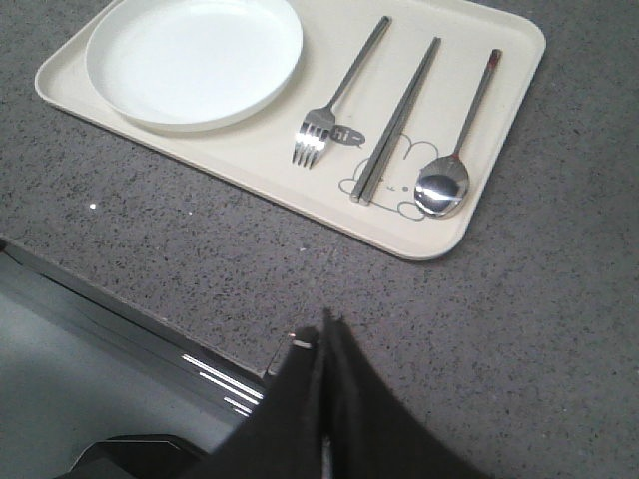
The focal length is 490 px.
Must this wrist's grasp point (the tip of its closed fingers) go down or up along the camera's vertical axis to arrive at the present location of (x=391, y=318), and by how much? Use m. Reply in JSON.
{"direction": "down", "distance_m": 0.026}

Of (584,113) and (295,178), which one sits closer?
(295,178)

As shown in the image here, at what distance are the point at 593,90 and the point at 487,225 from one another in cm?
16.6

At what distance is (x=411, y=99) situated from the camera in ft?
1.33

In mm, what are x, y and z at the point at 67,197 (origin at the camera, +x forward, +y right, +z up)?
(370, -186, 23)

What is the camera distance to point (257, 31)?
1.469ft

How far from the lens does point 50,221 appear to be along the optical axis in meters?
0.36

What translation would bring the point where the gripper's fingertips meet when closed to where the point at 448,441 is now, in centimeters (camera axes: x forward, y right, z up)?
(16.2, 7.1, -8.8)

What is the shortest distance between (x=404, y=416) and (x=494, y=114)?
366mm

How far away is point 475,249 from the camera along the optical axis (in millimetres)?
338

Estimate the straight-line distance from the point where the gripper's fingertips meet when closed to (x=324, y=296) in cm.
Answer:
20.8

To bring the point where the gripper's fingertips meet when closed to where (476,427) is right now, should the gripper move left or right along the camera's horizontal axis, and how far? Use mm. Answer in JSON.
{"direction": "right", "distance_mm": 88}

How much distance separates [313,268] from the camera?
0.33 m

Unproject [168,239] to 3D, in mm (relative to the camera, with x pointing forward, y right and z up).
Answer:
(349, -105, -9)

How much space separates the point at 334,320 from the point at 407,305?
0.159 ft

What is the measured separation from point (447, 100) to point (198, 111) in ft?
0.67

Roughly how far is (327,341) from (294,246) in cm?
24.0

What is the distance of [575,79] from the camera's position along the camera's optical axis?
0.41 meters

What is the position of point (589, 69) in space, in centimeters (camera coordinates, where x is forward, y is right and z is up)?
(42.0, 23.1, 13.4)

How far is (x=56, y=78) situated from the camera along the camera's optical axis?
43.0cm

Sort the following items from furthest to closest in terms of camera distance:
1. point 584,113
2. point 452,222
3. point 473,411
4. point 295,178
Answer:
point 584,113 → point 295,178 → point 452,222 → point 473,411

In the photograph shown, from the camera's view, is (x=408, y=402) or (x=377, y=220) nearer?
(x=408, y=402)

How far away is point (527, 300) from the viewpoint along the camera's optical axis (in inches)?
12.52

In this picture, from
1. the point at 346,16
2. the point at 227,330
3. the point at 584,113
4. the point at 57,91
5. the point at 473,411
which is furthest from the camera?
the point at 346,16

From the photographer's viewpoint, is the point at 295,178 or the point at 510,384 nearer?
the point at 510,384

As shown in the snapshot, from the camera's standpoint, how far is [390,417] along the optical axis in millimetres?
75

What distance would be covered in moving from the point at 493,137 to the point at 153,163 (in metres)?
0.27
